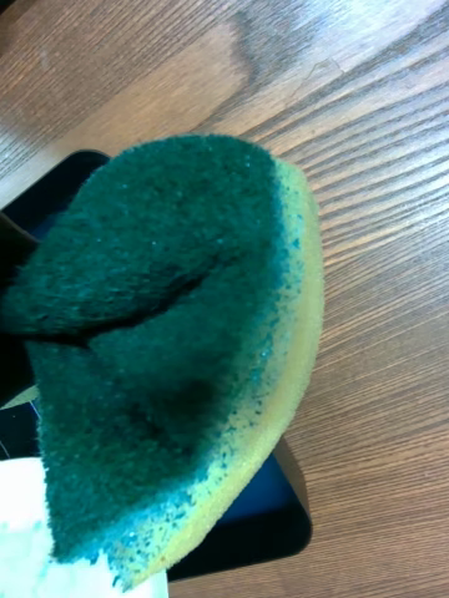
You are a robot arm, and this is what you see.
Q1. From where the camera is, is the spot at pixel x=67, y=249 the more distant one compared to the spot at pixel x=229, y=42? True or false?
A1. false

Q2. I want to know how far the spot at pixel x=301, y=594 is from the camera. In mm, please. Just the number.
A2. 293

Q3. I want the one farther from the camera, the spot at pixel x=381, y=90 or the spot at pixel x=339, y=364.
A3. spot at pixel x=339, y=364

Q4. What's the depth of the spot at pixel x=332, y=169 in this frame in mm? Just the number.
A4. 229

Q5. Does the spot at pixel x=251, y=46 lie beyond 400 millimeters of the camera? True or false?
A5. false

